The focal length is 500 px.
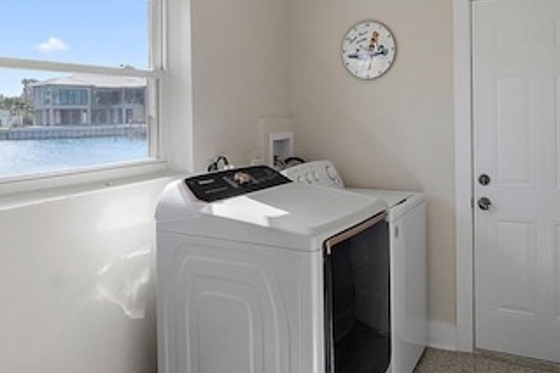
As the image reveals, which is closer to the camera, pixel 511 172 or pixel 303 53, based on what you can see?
pixel 511 172

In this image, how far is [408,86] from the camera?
2887mm

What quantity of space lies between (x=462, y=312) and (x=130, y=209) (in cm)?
191

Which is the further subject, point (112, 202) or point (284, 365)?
point (112, 202)

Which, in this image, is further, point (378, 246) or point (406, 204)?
point (406, 204)

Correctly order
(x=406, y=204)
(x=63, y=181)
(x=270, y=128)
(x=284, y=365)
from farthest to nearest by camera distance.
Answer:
(x=270, y=128)
(x=406, y=204)
(x=63, y=181)
(x=284, y=365)

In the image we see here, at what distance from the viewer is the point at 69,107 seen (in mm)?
2127

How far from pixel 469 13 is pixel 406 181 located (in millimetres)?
1040

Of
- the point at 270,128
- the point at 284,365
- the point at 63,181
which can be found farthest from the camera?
the point at 270,128

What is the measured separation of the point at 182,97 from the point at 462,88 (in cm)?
153

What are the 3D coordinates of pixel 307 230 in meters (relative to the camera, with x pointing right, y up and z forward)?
(0.09, -0.13, 1.66)

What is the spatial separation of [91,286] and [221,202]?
628 mm

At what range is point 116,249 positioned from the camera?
86.2 inches

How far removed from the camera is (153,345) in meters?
2.44

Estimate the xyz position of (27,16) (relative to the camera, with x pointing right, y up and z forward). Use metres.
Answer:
(-0.95, 0.65, 1.94)

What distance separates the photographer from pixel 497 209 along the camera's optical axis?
2.74 meters

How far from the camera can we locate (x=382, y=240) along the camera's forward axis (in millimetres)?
2174

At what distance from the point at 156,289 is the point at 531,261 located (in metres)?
1.93

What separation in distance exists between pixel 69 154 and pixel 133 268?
0.55m

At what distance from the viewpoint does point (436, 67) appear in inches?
110

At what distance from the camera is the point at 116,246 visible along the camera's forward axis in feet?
7.18

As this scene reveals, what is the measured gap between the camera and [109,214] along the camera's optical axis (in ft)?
7.03

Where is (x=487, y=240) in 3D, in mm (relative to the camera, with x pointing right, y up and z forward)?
(1176, -300, 2801)
